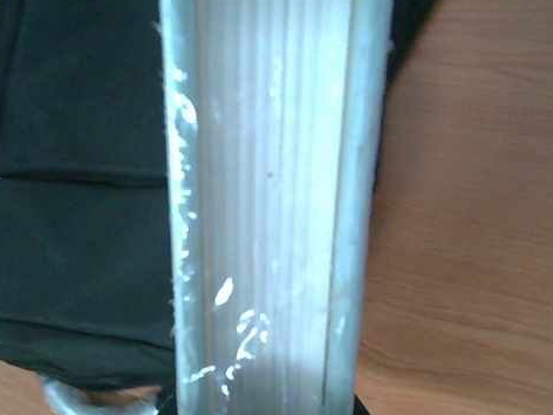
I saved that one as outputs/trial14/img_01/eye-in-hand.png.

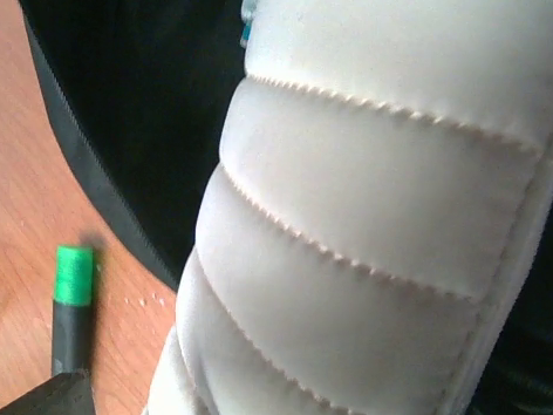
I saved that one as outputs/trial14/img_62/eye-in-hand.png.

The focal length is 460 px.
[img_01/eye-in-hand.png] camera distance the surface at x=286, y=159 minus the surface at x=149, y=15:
-27.8 cm
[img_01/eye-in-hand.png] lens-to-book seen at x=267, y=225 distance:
6.4 cm
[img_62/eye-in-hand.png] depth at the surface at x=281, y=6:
8.5 cm
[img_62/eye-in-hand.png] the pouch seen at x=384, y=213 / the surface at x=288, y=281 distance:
1.9 cm
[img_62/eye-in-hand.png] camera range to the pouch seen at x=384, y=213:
6.8 cm
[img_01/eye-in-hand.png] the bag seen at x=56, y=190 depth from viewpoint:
32.8 cm
